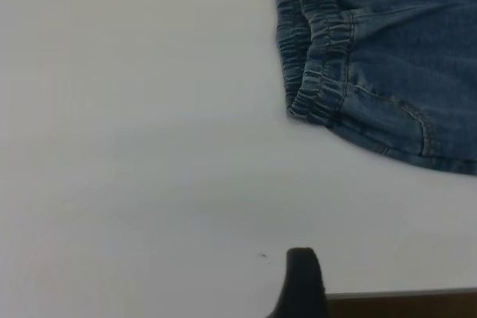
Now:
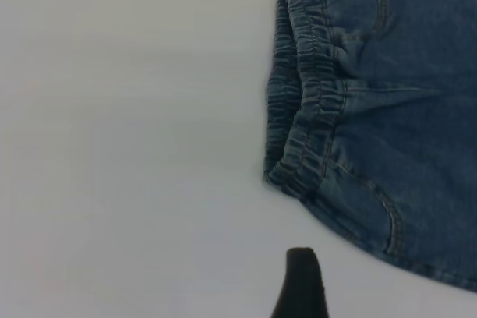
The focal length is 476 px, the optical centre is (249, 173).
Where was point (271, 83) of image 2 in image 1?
[280, 29]
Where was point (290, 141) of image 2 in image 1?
[307, 73]
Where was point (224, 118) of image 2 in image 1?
[243, 71]
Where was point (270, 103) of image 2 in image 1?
[282, 47]
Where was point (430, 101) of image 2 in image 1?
[437, 16]
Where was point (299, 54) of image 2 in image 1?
out of view
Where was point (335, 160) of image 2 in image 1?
[354, 83]
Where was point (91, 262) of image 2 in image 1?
[142, 212]
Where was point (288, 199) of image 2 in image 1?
[315, 128]
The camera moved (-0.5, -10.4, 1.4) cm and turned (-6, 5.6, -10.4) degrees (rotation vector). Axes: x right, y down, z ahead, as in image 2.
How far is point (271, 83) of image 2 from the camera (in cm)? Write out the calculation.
In image 1: (280, 29)
Lens distortion: small
Corrected for the turn = (280, 29) rotated by (6, -5.6, 10.4) degrees = (265, -22)
Shift in y = -22 - 83 = -105 px
Pixels from centre = -22 - 173 = -195 px
Depth = (focal length · move down - pixels from centre · move ahead) / shift = (476 · (-10.4) - (-195) · 1.4) / (-105) = (-4950.4 - (-273)) / (-105) = -4677.4 / (-105) = 44.5 cm
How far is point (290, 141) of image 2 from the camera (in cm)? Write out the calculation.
In image 1: (307, 73)
Lens distortion: small
Corrected for the turn = (307, 73) rotated by (6, -5.6, 10.4) degrees = (283, 29)
Shift in y = 29 - 141 = -112 px
Pixels from centre = 29 - 173 = -144 px
Depth = (focal length · move down - pixels from centre · move ahead) / shift = (476 · (-10.4) - (-144) · 1.4) / (-112) = (-4950.4 - (-201.6)) / (-112) = -4748.8 / (-112) = 42.4 cm
